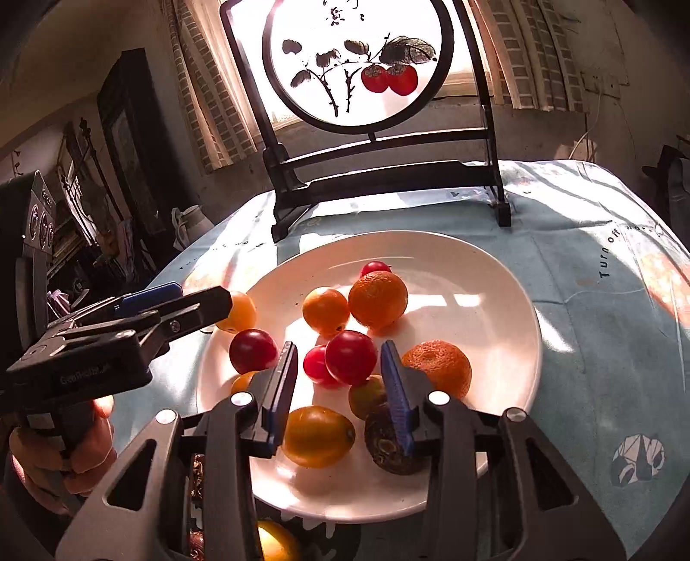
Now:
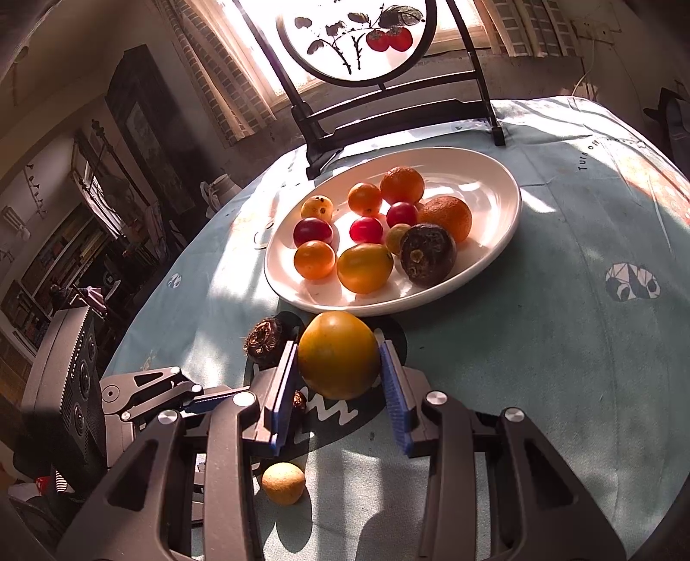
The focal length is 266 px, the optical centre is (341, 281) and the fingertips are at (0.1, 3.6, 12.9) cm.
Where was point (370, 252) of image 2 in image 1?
[324, 427]
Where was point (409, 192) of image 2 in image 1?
[386, 309]
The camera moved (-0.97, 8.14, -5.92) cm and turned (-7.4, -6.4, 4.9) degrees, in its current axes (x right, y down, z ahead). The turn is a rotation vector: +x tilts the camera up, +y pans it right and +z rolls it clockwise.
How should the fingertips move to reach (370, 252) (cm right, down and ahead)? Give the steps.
Same point in image 1: (324, 427)
Lens distortion: too large to triangulate
Depth ≈ 18.8 cm
Right of the camera = (x - centre x) · depth / focal length = (370 - 341) · 18.8 / 266 = 2.0 cm
Down from the camera = (y - centre y) · depth / focal length = (252 - 281) · 18.8 / 266 = -2.0 cm
From the fingertips = (right, down, depth) - fingertips = (2.0, -2.0, 18.8) - (0.1, 3.6, 12.9) = (1.9, -5.6, 5.9) cm
Between the fingers? no
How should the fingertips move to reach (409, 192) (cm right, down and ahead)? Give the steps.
Same point in image 1: (386, 309)
Lens distortion: too large to triangulate
Depth ≈ 24.2 cm
Right of the camera ≈ 6.6 cm
Down from the camera ≈ -8.6 cm
From the fingertips = (right, down, depth) - fingertips = (6.6, -8.6, 24.2) - (0.1, 3.6, 12.9) = (6.5, -12.2, 11.3) cm
Between the fingers? no
